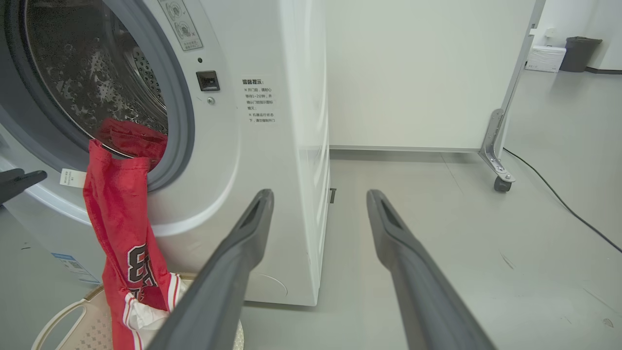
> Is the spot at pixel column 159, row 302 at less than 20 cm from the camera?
No.
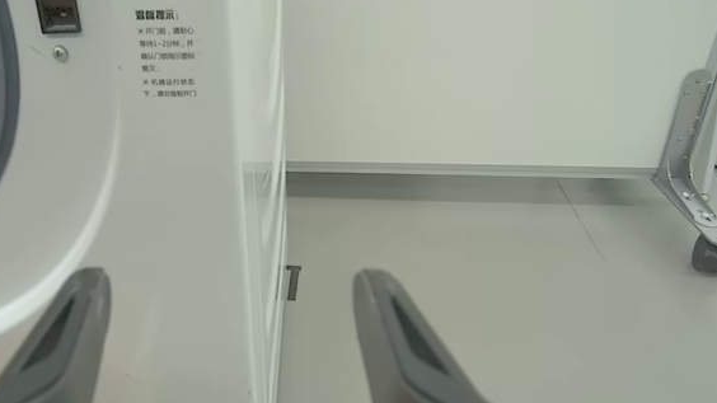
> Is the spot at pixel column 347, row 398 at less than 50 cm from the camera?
No.
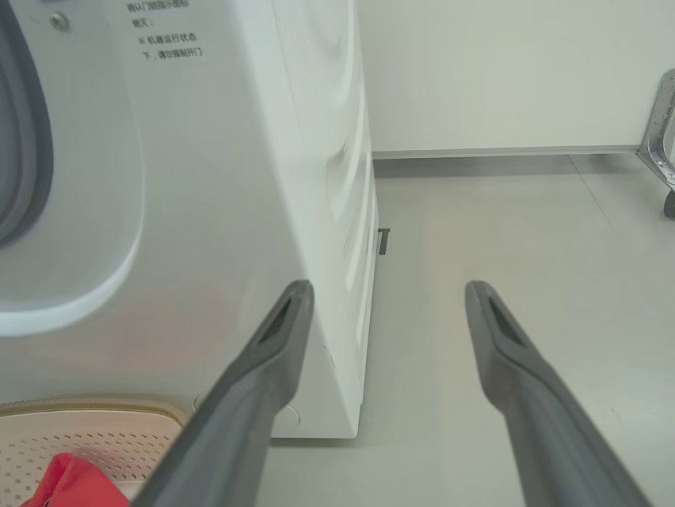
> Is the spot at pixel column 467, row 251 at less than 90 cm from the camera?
Yes.
